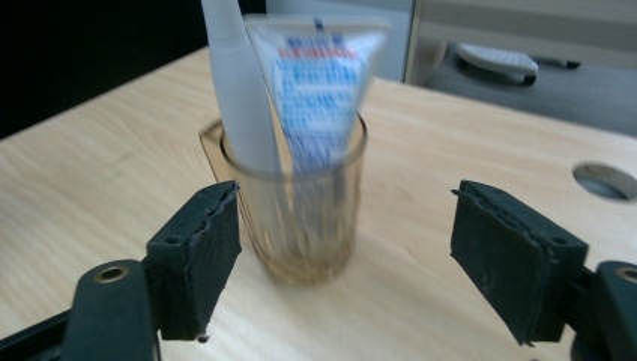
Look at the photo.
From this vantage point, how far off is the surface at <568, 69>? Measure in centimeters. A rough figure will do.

178 centimeters.

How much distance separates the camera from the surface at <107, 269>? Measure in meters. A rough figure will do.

0.06 meters.

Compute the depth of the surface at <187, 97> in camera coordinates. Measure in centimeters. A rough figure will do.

41 centimeters.

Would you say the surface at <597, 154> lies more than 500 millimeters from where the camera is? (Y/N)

N.

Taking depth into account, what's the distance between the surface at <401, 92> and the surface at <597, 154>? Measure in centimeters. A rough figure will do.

21 centimeters.

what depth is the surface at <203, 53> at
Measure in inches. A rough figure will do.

20 inches.

